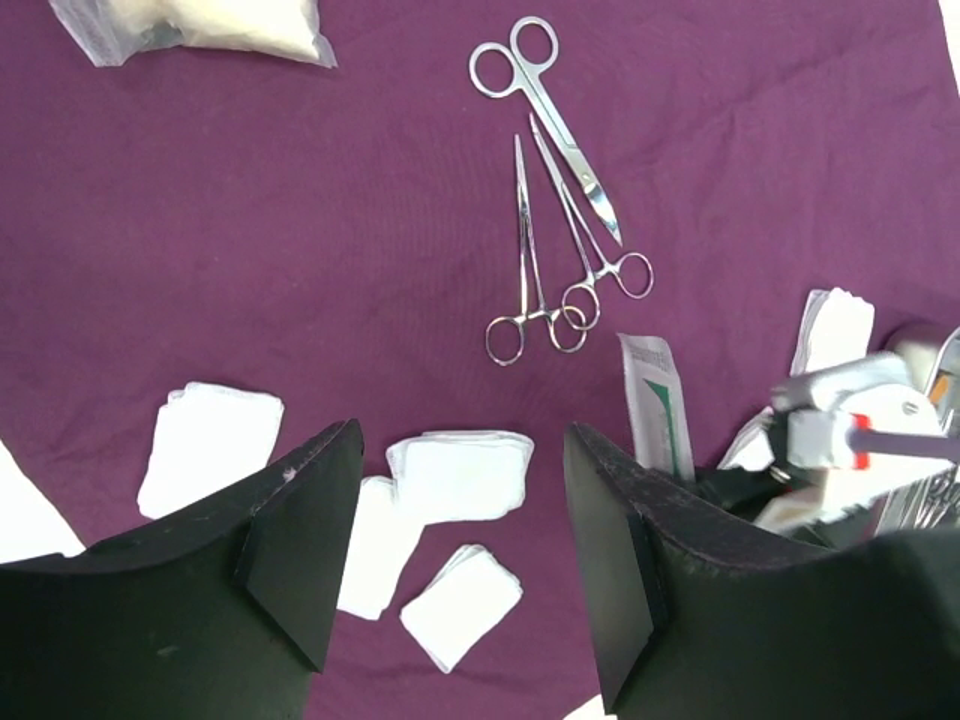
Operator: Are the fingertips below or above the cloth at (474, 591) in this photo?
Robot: In the photo, the fingertips are above the cloth at (474, 591).
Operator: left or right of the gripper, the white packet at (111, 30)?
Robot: I'm going with left.
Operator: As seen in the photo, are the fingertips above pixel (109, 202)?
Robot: No.
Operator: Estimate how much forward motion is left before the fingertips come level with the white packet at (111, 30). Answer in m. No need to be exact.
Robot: 0.18 metres more.
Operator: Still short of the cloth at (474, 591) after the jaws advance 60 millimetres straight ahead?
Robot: No
